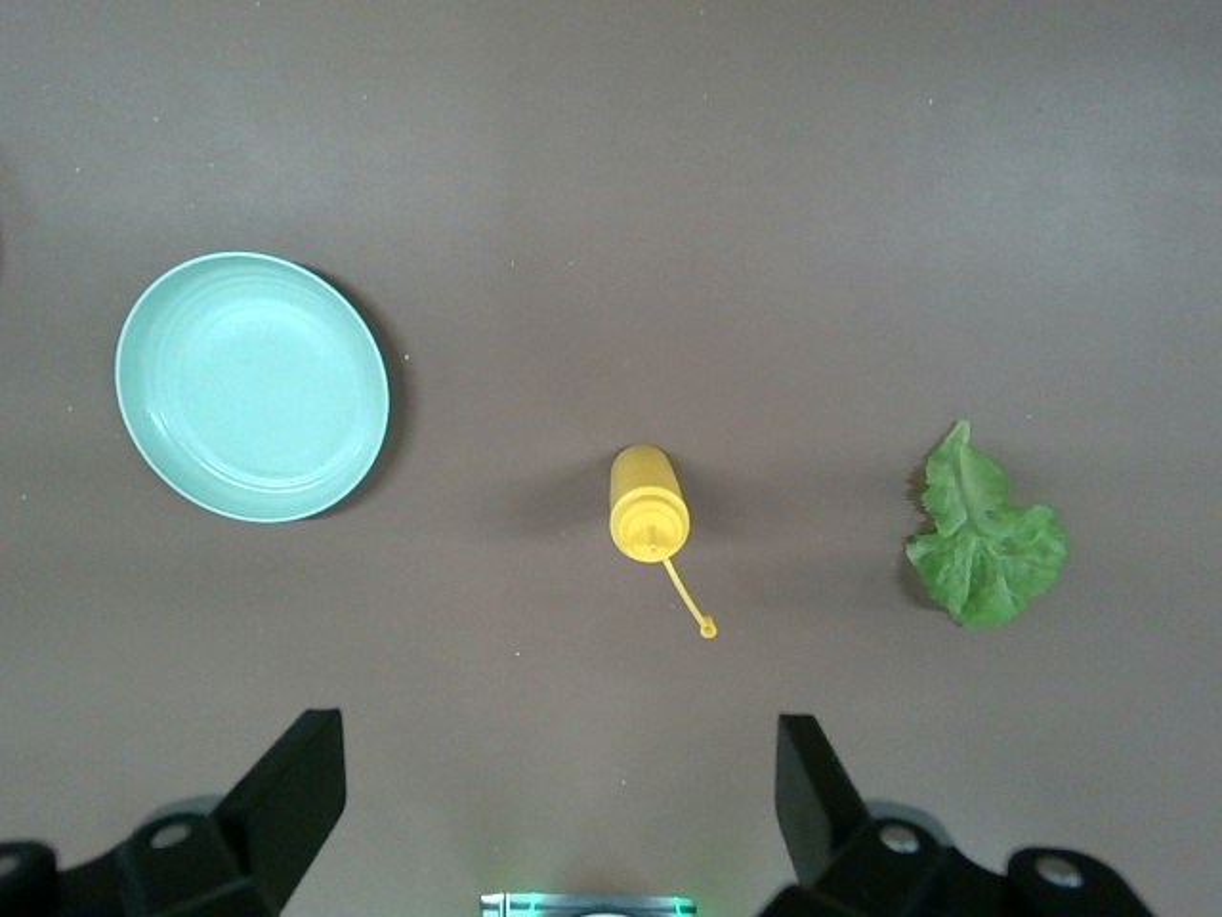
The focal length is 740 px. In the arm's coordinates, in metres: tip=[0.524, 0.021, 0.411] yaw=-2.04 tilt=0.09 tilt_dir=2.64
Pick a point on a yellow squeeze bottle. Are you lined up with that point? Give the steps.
Yellow squeeze bottle: pixel (648, 503)
Going straight down, the gripper lands at: (597, 429)
Gap right in the image ≈ 0.032 m
Gap up in the image ≈ -0.021 m
Image right, in the arm's axes = (cos(yaw), sin(yaw)) = (cos(-2.04), sin(-2.04)) = (-0.452, -0.892)
Image up, in the arm's axes = (-sin(yaw), cos(yaw)) = (0.892, -0.452)
Move = gap right × image right + gap up × image up = 0.032 × (-0.452, -0.892) + (-0.021) × (0.892, -0.452) = (-0.033, -0.019) m
Target = tip + move = (0.524, 0.021) + (-0.033, -0.019) = (0.491, 0.002) m
Length of the move = √((-0.033)² + (-0.019)²) = 0.038 m
Lined up (within 0.02 m)? 0.038 ≥ 0.02, so no
